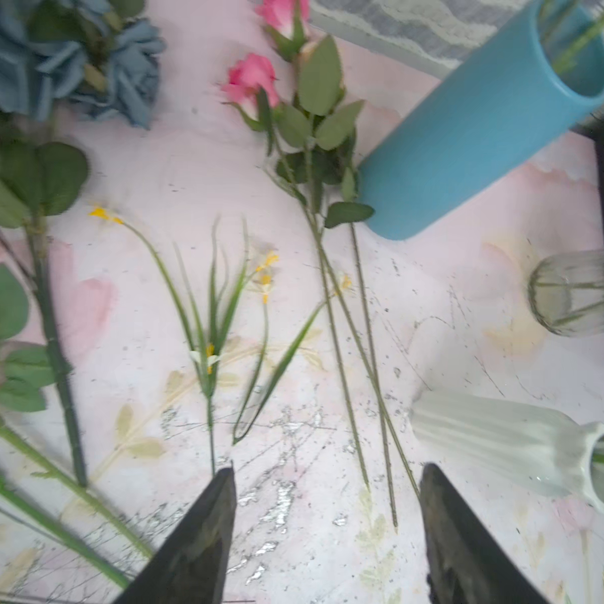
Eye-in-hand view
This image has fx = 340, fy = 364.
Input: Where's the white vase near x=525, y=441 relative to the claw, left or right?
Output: Right
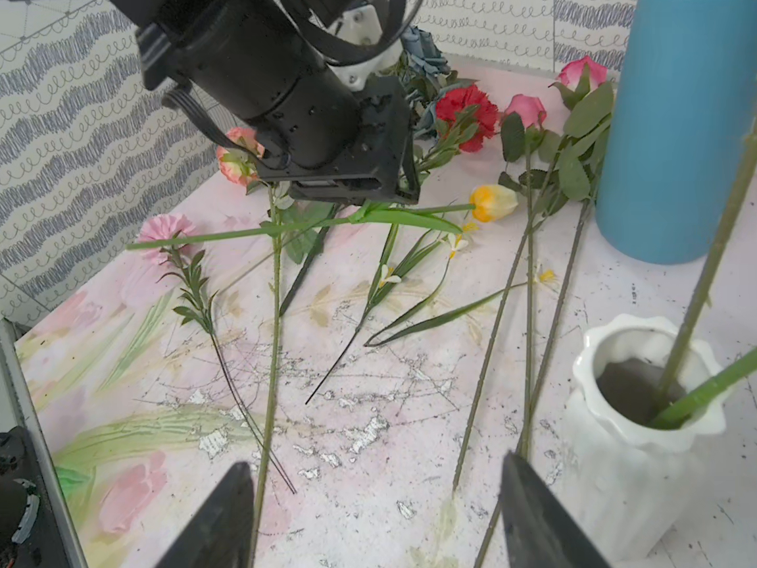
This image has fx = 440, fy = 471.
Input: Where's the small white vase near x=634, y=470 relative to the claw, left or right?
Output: Right
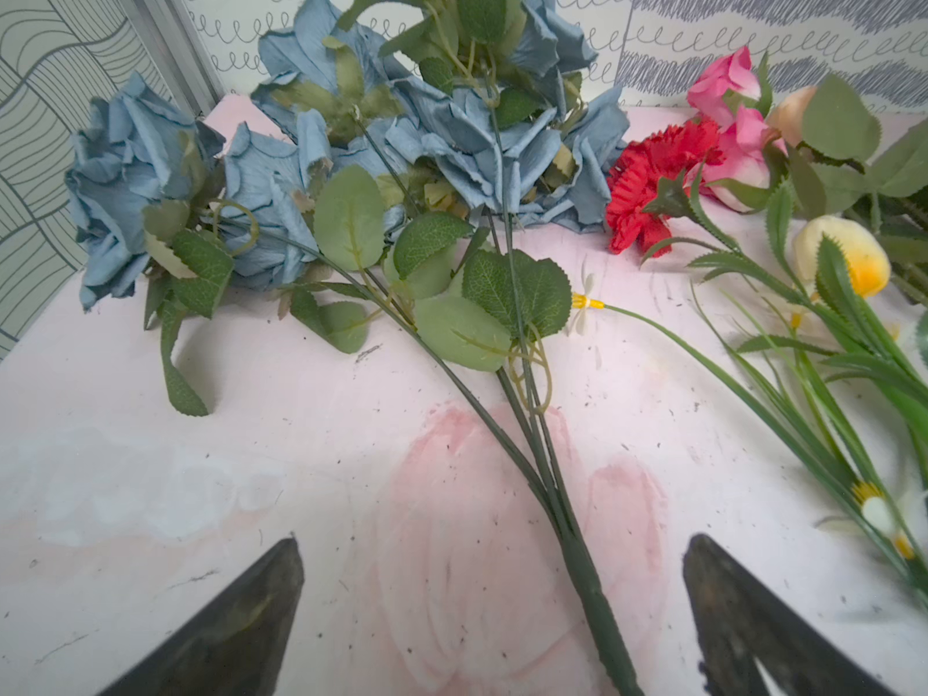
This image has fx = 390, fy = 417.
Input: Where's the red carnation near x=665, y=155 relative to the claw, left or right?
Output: Right
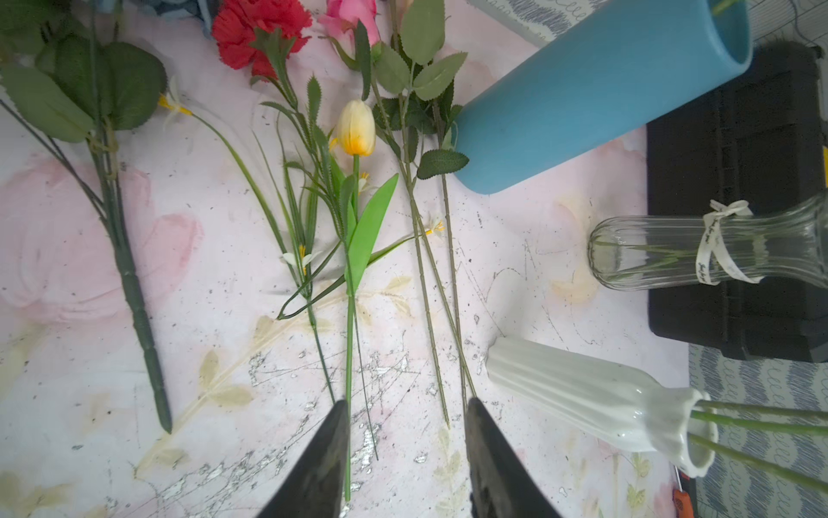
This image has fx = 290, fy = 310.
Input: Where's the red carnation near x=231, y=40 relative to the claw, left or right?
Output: Left
